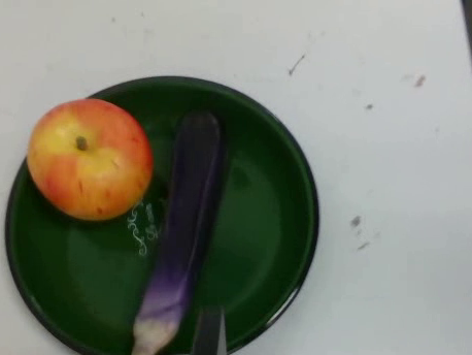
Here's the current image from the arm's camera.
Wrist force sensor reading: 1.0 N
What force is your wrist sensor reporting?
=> 1.0 N
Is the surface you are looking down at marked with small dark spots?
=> Yes, it is.
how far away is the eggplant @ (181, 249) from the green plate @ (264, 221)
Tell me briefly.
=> About 69 millimetres.
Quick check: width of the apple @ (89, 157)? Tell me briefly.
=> Just about 81 millimetres.
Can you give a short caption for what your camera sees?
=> An apple and an eggplant rest on a dark green plate on a white surface.
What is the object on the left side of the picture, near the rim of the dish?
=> It is a red and yellow apple.
